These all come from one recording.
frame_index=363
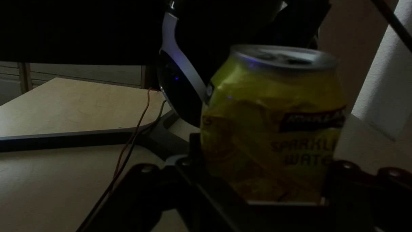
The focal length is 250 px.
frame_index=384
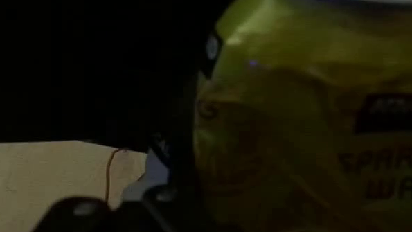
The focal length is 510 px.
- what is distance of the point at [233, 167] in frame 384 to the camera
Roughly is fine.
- About 127 mm.
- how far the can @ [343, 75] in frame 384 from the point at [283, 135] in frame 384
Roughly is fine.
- About 21 mm.
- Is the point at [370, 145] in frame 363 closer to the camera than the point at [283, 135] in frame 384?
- No.
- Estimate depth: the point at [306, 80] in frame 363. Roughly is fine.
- About 116 mm.
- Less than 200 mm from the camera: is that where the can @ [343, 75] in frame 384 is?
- Yes.
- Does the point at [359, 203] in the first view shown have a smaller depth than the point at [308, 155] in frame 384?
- Yes.
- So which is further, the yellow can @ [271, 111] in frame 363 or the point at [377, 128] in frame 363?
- The point at [377, 128] in frame 363.
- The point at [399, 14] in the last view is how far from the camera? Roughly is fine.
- About 108 mm.
